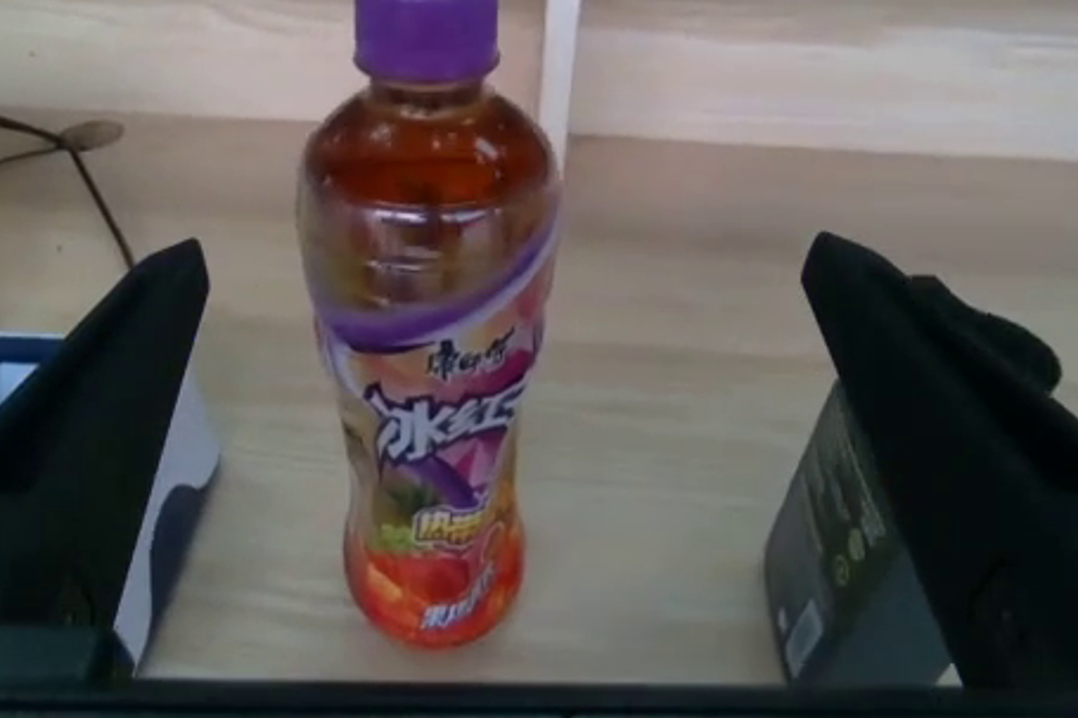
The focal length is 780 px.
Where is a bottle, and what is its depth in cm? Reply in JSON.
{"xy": [427, 167], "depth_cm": 14.7}
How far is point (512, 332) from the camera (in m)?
0.18
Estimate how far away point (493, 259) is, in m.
0.16
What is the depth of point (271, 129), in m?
0.57
